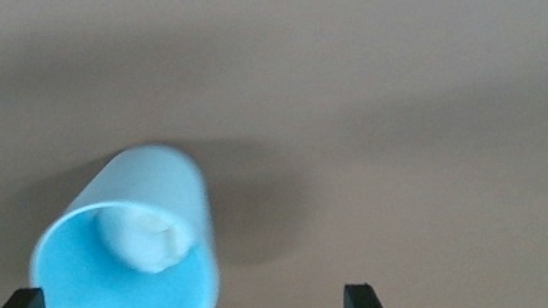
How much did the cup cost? Can't tell from the photo
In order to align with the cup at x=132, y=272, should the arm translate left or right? left
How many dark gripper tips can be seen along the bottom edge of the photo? Two
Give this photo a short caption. Light blue cup on a plain surface
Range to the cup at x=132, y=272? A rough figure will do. roughly 28 centimetres
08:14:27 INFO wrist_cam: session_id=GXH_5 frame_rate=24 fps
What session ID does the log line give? The log line gives the session ID as GXH_5.
